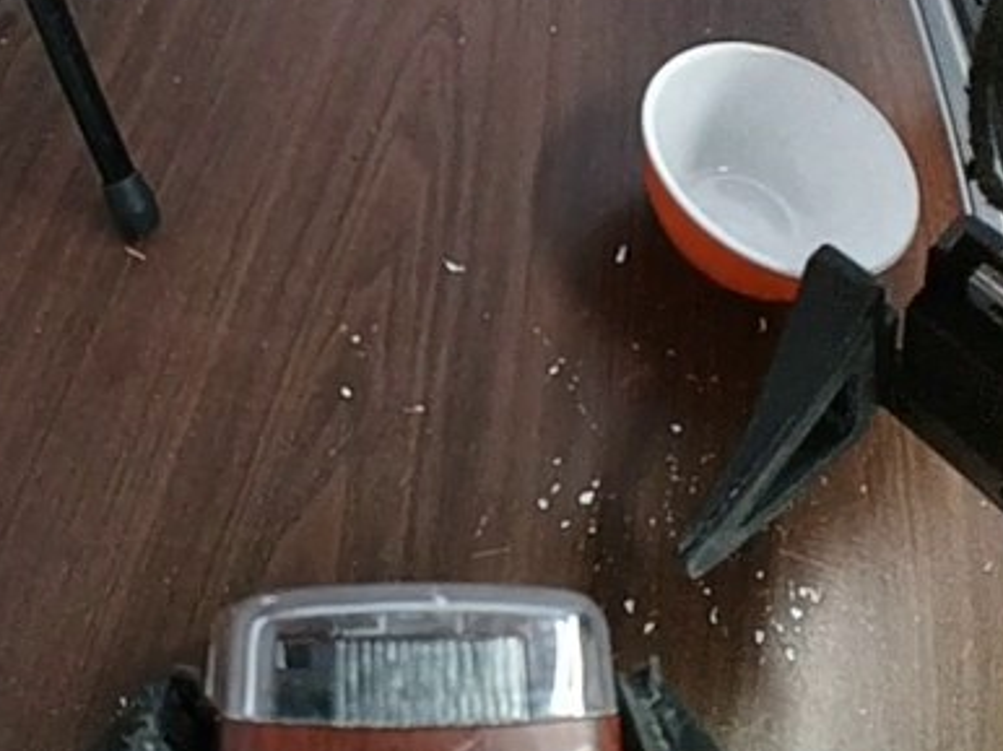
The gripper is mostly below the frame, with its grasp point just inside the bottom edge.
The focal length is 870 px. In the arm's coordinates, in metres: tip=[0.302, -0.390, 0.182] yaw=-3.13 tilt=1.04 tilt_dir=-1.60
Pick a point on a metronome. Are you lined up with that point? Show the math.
Metronome: pixel (411, 731)
Where the gripper would land if lowered vertically: (407, 721)
Gap right in the image: about -0.001 m
Gap up in the image: about -0.003 m
Image right, in the arm's axes = (cos(yaw), sin(yaw)) = (cos(-3.13), sin(-3.13)) = (-1.000, -0.012)
Image up, in the arm's axes = (-sin(yaw), cos(yaw)) = (0.012, -1.000)
Move = gap right * image right + gap up * image up = -0.001 * (-1.000, -0.012) + (-0.003) * (0.012, -1.000) = (0.001, 0.003) m
Target = tip + move = (0.302, -0.390) + (0.001, 0.003) = (0.303, -0.387) m
Length of the move = sqrt(0.001^2 + 0.003^2) = 0.003 m
Lined up (within 0.02 m)? 0.003 < 0.02, so yes
